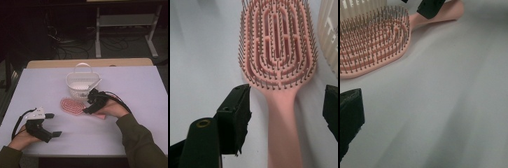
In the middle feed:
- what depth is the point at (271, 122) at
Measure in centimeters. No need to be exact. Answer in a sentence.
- It's 9 cm away.
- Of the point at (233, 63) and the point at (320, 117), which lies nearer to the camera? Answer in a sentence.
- The point at (320, 117) is the nearer one.
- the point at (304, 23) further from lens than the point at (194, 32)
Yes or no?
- No
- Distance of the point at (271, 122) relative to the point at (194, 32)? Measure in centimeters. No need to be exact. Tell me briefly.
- Straight line: 15 cm.
